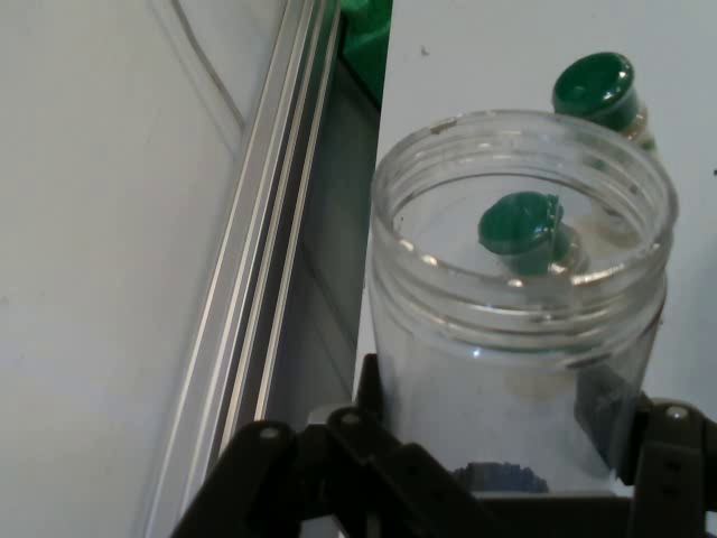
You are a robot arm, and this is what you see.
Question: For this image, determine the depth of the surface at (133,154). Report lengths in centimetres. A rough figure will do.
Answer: 61 cm

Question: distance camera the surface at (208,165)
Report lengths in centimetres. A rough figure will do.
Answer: 70 cm

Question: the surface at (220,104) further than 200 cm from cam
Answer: nope

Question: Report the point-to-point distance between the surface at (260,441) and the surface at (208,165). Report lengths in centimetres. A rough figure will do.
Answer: 59 cm

